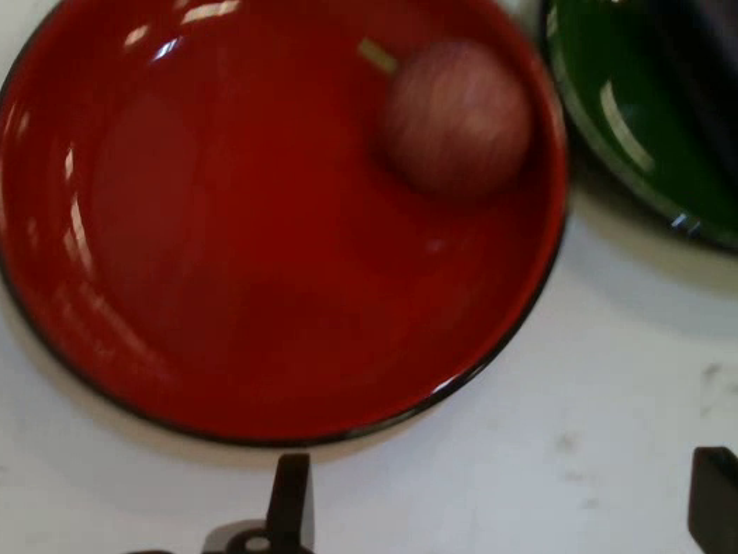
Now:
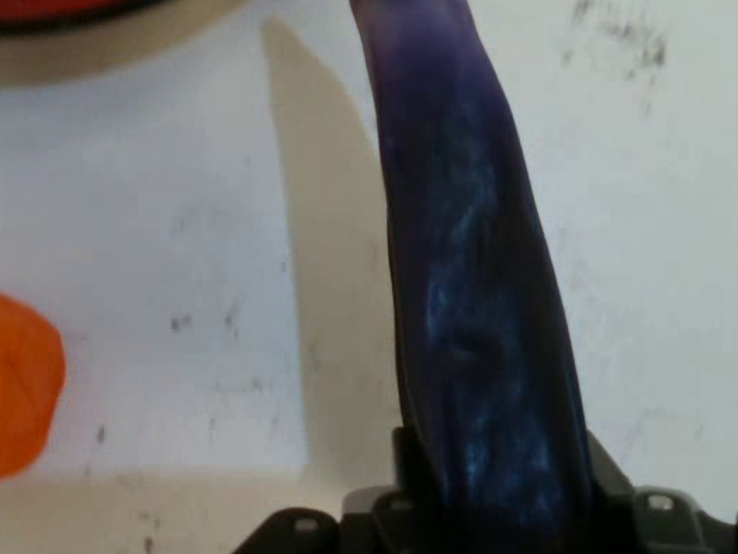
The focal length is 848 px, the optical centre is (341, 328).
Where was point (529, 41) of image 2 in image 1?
[674, 401]
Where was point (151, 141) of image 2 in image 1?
[402, 502]
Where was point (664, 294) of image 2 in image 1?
out of view
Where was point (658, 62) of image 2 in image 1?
out of view
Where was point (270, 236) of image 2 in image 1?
out of view
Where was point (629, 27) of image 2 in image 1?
out of view
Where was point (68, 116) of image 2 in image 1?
[340, 488]
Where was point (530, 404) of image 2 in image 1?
out of view
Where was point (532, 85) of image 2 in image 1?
[683, 434]
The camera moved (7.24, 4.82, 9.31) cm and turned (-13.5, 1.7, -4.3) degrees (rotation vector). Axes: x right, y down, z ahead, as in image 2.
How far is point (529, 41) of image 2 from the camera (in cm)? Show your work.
Same point in image 1: (674, 401)
Lens distortion: small
Without the rotation = (674, 401) rotated by (13.5, -1.7, 4.3) degrees = (648, 224)
Parallax in y = 224 - 41 = 183 px
Pixels from centre = 224 - 328 = -104 px
Depth = (focal length * move down - pixels from centre * move ahead) / parallax = (848 * 4.82 - (-104) * 9.31) / 183 = (4087.36 - (-968.24)) / 183 = 5055.6 / 183 = 27.6 cm
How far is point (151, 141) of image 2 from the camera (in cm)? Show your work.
Same point in image 1: (402, 502)
Lens distortion: small
Without the rotation = (402, 502) rotated by (13.5, -1.7, 4.3) degrees = (370, 303)
Parallax in x = 370 - 151 = 219 px
Pixels from centre = 370 - 341 = 29 px
Depth = (focal length * move right - pixels from centre * move ahead) / parallax = (848 * 7.24 - 29 * 9.31) / 219 = (6139.52 - 269.99) / 219 = 5869.53 / 219 = 26.8 cm
